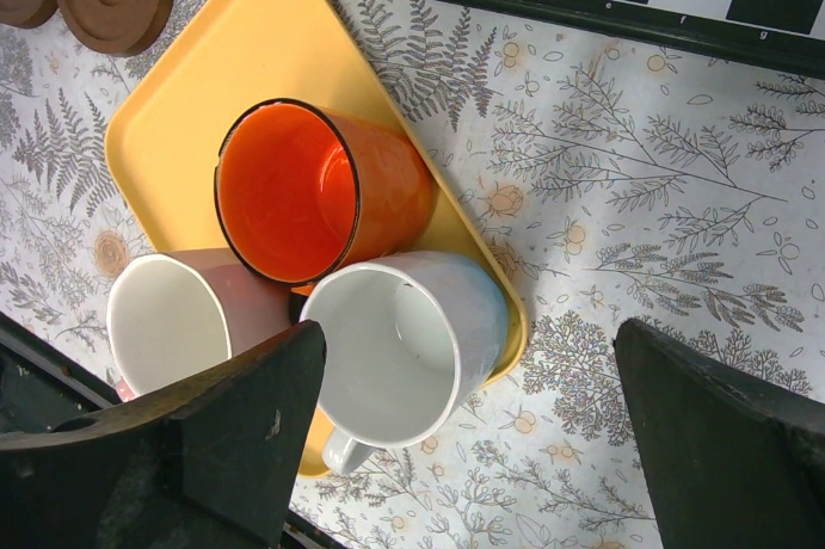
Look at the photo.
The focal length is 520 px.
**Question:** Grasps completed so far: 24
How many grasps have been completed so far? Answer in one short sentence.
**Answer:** 24 grasps have been completed so far.

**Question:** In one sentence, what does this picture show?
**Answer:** Three mugs lie close together on a yellow tray, on a surface with a botanical pattern, with dark gripper fingers in the foreground.

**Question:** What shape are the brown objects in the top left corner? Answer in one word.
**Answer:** Round

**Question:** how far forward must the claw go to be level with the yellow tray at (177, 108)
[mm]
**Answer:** Projected onto the approach axis, the distance from the fingertips to the yellow tray at (177, 108) comes to 245 millimeters.

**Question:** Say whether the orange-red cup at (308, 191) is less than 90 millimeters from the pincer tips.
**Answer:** no

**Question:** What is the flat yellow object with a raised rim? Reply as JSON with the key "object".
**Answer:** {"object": "tray"}

